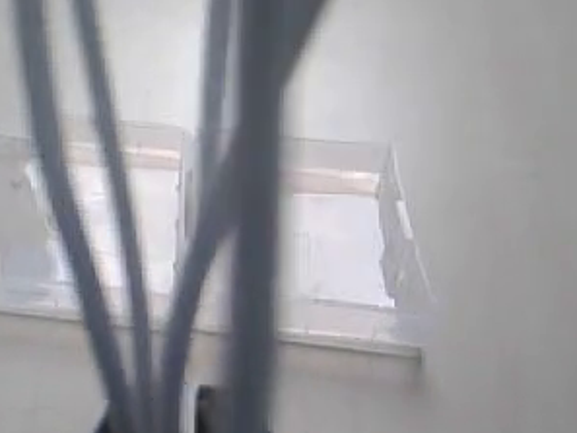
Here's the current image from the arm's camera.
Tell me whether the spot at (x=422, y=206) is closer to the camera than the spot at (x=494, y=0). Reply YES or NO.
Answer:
YES
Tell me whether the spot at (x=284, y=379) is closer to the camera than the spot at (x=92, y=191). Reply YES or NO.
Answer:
YES
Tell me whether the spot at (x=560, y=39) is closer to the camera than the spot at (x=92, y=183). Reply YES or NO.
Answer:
NO
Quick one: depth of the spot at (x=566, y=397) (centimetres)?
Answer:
Close to 36.6 cm.
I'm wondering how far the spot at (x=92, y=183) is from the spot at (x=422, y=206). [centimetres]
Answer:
The distance is about 14.9 cm.
